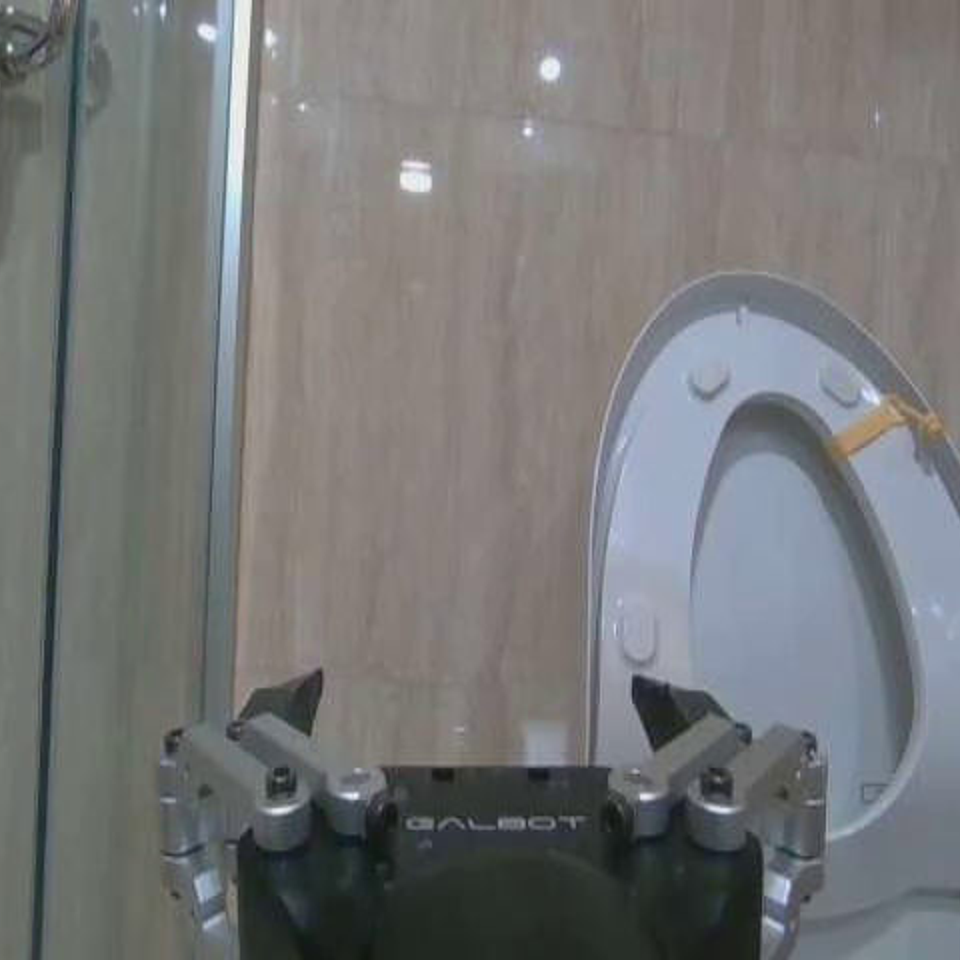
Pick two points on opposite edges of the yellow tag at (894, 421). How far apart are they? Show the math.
True size ≈ 8.5 cm
Edge pixels: (843, 430), (936, 414)
Size in the image = sqrt((936 - 843)^2 + (430 - 414)^2) = 94 px
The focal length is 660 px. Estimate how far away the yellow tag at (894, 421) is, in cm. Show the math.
Depth = focal length * true size / size in the image = 660 * 8.5 / 94 = 59.7 cm
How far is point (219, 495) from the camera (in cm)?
80.4
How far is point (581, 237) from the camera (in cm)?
89.0
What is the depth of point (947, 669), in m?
0.556
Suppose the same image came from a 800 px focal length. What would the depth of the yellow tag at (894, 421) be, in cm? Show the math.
Depth = focal length * true size / size in the image = 800 * 8.5 / 94 = 72.3 cm
